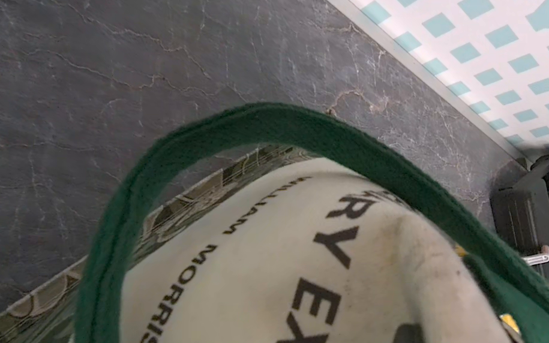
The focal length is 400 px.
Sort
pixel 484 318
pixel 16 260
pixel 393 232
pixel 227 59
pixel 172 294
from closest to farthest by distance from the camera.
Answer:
pixel 484 318
pixel 393 232
pixel 172 294
pixel 16 260
pixel 227 59

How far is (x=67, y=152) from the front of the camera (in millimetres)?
307

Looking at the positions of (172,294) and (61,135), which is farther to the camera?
(61,135)

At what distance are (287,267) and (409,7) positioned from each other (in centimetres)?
41.2

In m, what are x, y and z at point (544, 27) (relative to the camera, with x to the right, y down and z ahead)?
(0.297, -0.149, 0.420)

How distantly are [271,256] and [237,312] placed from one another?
0.019 m

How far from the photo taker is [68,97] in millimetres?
318

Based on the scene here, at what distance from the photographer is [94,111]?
32.5 cm

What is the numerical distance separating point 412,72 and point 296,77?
180 millimetres

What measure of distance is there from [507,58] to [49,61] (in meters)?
0.461

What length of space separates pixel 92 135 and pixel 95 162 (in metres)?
0.018

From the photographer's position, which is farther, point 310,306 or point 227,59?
point 227,59

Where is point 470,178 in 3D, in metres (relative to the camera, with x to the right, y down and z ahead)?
(0.305, 0.009, 0.588)

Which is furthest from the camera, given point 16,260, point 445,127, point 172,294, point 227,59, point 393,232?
point 445,127

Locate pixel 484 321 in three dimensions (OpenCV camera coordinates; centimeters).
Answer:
(4.7, 3.1, 8.0)

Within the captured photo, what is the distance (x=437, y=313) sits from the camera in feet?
0.269

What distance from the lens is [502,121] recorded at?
571 millimetres

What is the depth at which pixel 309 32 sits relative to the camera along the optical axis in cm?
46.2

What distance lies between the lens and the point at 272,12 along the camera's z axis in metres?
0.441

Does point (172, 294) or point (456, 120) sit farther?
point (456, 120)

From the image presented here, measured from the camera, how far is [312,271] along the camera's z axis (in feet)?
0.385

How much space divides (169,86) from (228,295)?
0.263 metres

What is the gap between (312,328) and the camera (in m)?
0.109
